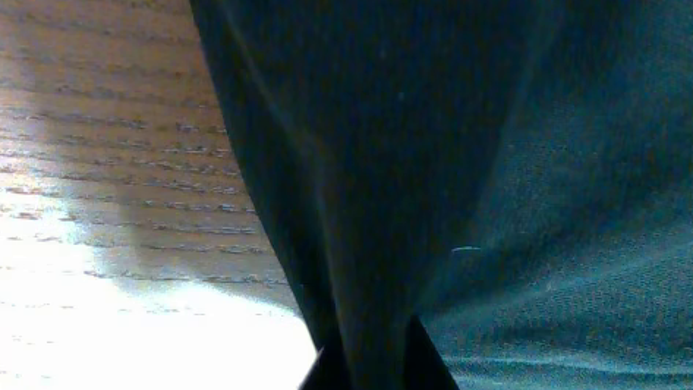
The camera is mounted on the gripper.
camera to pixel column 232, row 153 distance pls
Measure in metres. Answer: The camera is 0.075 metres from pixel column 232, row 153.
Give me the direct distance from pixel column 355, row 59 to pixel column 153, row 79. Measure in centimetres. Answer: Approximately 2.9 centimetres.
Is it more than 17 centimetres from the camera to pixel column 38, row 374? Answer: no
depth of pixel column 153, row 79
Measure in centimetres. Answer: Somewhere near 6.8 centimetres.
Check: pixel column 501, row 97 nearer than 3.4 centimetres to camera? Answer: no
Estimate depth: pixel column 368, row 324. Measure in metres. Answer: The camera is 0.080 metres from pixel column 368, row 324.
